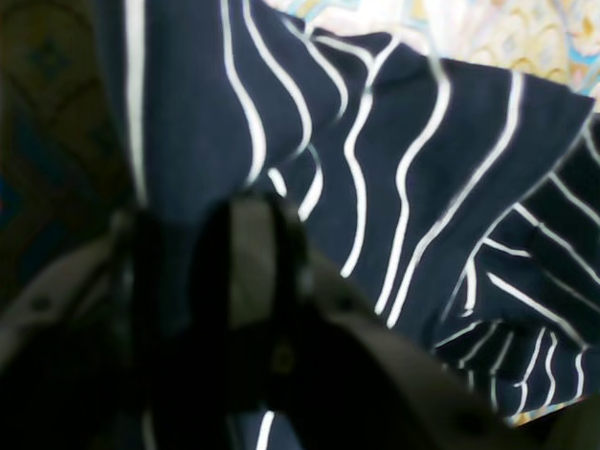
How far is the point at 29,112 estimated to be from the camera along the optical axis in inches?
5.75

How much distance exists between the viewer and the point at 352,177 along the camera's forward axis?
0.695 ft

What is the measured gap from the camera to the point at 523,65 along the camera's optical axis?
355mm

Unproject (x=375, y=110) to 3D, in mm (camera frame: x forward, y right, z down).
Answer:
(216, 28, -44)

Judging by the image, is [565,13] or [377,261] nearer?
[377,261]

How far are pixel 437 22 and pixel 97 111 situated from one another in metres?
0.193

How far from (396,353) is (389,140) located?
15.4cm

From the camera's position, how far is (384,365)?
0.075m

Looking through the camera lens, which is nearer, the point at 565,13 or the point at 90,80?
the point at 90,80

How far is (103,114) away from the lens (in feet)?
0.530

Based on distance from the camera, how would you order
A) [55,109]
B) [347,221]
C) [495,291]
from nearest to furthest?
[55,109]
[347,221]
[495,291]

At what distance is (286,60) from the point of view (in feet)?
0.602

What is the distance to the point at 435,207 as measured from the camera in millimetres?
240

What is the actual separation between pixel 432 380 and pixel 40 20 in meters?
0.145

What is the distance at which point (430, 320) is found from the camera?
0.832 ft

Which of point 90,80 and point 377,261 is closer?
point 90,80

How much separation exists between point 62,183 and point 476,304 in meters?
0.211

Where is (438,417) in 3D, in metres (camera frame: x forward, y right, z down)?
(0.067, 0.017, 0.024)

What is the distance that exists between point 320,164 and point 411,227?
0.187 feet

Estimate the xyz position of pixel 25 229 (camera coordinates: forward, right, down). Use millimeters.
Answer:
(147, -84, 1)

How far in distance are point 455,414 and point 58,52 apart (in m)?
0.145

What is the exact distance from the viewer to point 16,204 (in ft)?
0.476

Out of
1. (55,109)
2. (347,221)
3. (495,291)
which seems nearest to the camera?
(55,109)
